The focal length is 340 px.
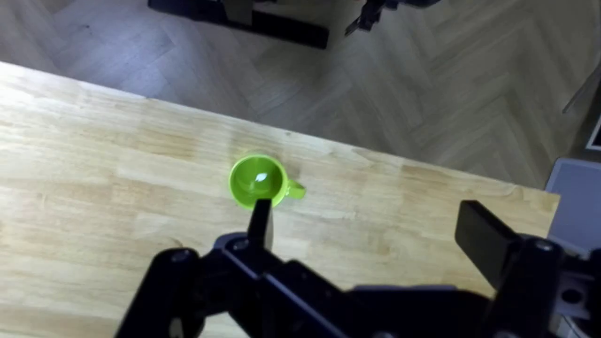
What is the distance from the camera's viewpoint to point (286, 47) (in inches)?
48.38

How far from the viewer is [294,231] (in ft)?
2.034

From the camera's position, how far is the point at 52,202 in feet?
1.816

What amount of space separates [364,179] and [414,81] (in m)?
0.842

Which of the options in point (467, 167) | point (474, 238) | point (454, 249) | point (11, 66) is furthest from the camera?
point (467, 167)

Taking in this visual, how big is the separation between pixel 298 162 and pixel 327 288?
0.514 meters

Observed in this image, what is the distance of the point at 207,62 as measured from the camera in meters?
1.199

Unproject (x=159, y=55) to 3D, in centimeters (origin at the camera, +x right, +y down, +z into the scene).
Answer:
(-48.4, -39.6, 117.4)

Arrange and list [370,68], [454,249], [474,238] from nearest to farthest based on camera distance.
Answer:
[474,238]
[454,249]
[370,68]

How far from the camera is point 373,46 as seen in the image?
50.06 inches

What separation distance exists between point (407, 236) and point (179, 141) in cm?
44.5

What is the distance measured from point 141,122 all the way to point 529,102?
1.473 meters

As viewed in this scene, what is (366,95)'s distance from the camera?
1.298 m

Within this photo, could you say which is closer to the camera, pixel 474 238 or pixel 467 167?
pixel 474 238

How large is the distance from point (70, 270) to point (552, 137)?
170.9cm

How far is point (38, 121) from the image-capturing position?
53.1 centimetres

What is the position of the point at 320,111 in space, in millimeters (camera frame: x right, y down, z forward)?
(70, -224, 1284)

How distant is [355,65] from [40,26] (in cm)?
105.2

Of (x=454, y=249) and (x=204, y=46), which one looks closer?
(x=454, y=249)

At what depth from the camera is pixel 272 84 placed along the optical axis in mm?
1243

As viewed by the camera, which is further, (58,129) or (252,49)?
(252,49)

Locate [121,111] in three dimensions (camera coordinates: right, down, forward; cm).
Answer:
(-28.5, -9.5, 54.5)

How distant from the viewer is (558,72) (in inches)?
55.35
